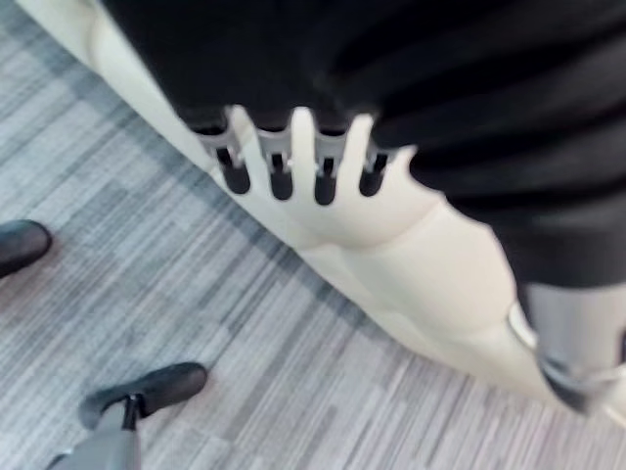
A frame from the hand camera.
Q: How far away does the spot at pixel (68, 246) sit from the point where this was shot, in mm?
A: The spot at pixel (68, 246) sits about 491mm away.
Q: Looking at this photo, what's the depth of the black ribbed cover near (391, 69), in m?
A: Roughly 0.074m.
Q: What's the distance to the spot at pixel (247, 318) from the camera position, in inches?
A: 23.4in from the camera.
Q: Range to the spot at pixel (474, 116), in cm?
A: Roughly 7.5cm from the viewpoint.
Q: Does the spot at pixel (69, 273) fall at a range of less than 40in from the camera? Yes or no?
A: Yes.
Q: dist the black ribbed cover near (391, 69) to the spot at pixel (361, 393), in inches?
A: 29.4in
